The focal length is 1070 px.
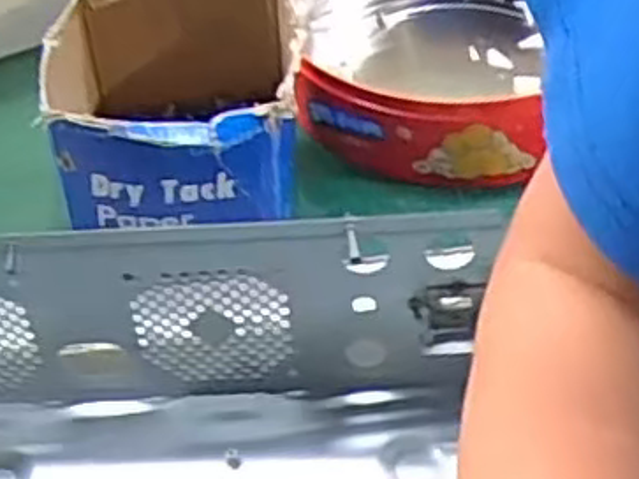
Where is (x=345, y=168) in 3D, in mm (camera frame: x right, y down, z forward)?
(17, -46, 695)

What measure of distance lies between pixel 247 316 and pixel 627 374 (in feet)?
0.837

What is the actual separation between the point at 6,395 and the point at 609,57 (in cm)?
38.3

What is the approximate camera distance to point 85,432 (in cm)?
53.0

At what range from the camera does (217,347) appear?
1.714 ft

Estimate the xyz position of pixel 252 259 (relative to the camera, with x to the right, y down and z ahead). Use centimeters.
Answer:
(-3.0, 0.9, 48.4)

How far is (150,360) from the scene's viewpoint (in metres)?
0.527

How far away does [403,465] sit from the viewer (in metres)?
0.507

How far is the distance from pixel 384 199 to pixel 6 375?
26.0 cm

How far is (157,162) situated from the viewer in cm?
56.1

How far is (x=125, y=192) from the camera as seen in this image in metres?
0.581

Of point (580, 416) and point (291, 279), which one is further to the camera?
point (291, 279)

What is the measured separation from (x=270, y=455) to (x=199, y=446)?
1.38 inches

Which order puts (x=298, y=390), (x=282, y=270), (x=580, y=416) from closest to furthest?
(x=580, y=416) < (x=282, y=270) < (x=298, y=390)

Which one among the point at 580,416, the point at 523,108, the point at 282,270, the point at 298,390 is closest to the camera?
the point at 580,416

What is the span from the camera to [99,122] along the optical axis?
0.548 metres

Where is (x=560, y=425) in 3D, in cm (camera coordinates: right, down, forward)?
(6.1, 4.7, 27.5)

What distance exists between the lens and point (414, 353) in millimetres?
523

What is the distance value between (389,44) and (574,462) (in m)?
0.563

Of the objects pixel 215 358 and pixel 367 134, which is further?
pixel 367 134

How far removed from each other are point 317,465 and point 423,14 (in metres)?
0.421

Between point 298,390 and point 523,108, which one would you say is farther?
point 523,108

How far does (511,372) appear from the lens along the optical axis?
288mm
